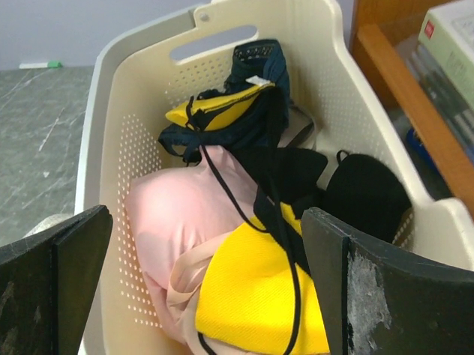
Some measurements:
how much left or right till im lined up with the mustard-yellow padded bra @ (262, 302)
Right 4.5 centimeters
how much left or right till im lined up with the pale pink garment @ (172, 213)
Left 3.8 centimeters
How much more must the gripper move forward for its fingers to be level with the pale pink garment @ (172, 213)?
Around 9.1 centimeters
